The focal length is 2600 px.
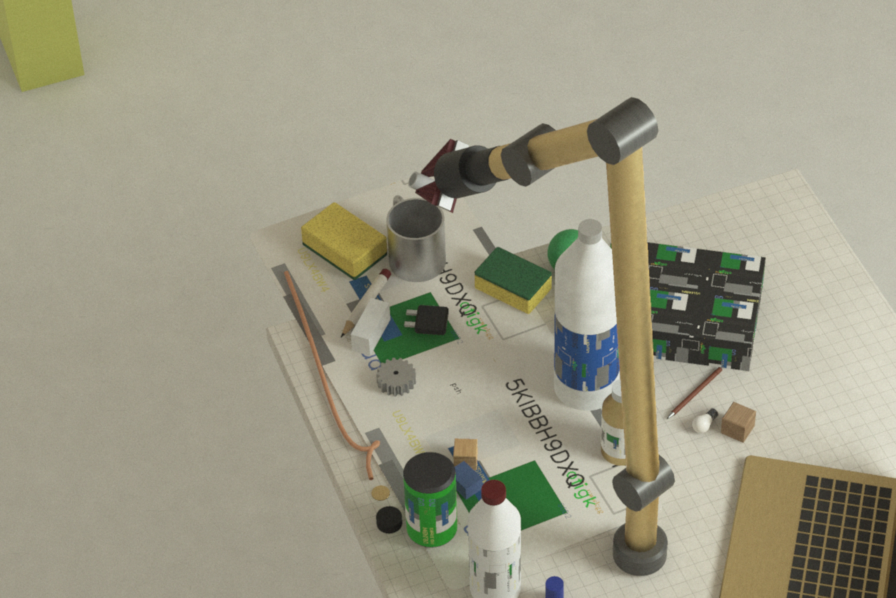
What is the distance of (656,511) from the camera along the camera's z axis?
127.50 inches

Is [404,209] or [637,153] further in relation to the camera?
[404,209]

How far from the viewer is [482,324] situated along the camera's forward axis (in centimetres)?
359.3

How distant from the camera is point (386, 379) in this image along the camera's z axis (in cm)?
350.7

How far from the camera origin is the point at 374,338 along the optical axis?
355.8cm

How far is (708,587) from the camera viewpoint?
3290mm

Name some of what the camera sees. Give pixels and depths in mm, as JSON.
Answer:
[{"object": "box", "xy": [704, 304], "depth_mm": 3533}, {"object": "bottle", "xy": [494, 545], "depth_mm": 3176}]

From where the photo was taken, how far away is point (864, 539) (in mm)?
3318

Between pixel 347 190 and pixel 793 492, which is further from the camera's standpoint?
pixel 347 190

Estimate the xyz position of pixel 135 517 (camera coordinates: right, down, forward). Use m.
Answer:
(-0.530, 0.369, 4.397)

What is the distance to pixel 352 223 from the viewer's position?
12.063 ft

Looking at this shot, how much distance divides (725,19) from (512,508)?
2.230m

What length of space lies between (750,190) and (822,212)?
0.111 m

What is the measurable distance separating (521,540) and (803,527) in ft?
1.190

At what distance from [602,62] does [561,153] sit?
223.1 centimetres

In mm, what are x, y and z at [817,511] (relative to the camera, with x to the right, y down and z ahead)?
(477, 274, 3351)

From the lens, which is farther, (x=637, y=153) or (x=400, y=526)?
(x=400, y=526)

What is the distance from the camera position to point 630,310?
9.776 feet
